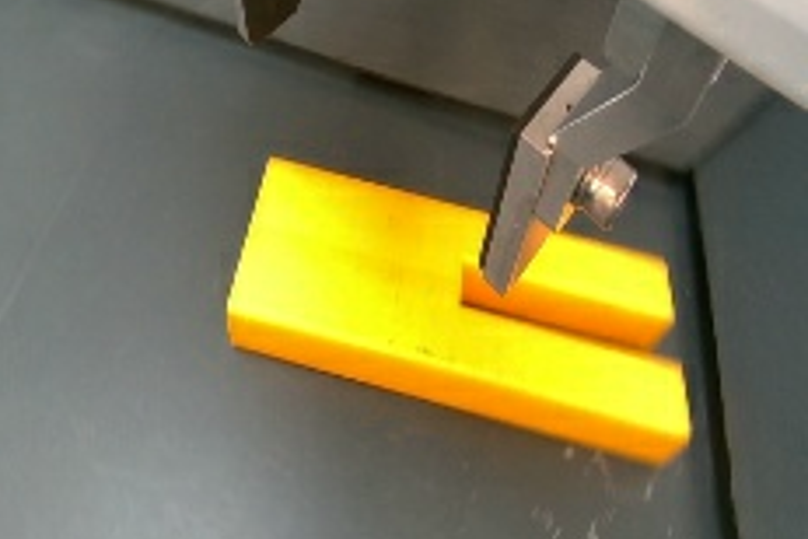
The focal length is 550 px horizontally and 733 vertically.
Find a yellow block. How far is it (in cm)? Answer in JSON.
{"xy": [337, 274], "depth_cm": 18.5}
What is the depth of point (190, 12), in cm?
26.1
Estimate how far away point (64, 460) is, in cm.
17.0
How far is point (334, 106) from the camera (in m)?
0.250
